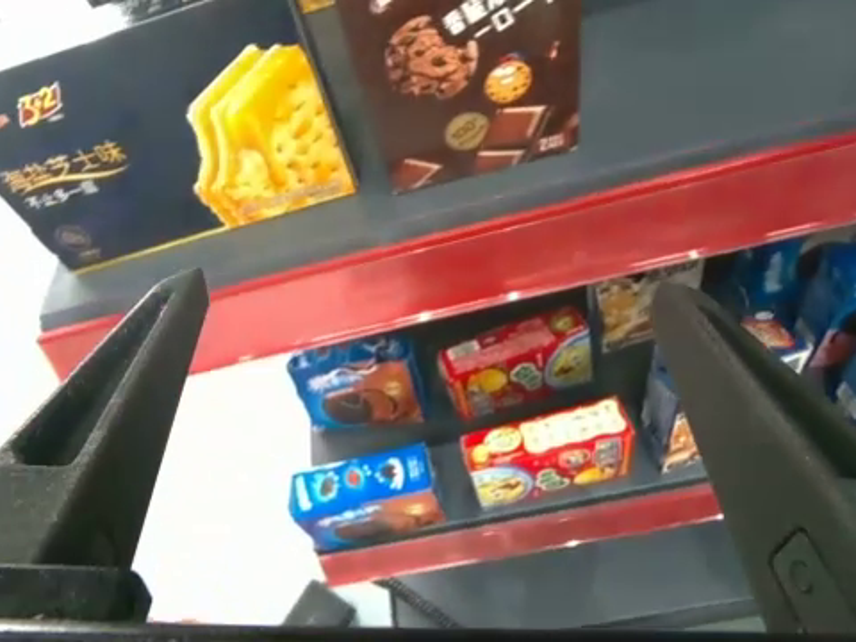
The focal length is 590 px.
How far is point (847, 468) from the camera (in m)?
0.08
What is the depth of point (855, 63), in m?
0.25
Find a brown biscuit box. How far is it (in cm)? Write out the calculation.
Pixel: (466, 63)
Edge pixels: (368, 96), (578, 96)
Apparent span = 578 − 368 = 210 px
True span ≈ 8.1 cm
Depth = focal length × true span ÷ apparent span = 590 × 8.1 ÷ 210 = 22.8 cm
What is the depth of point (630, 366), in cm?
61.0
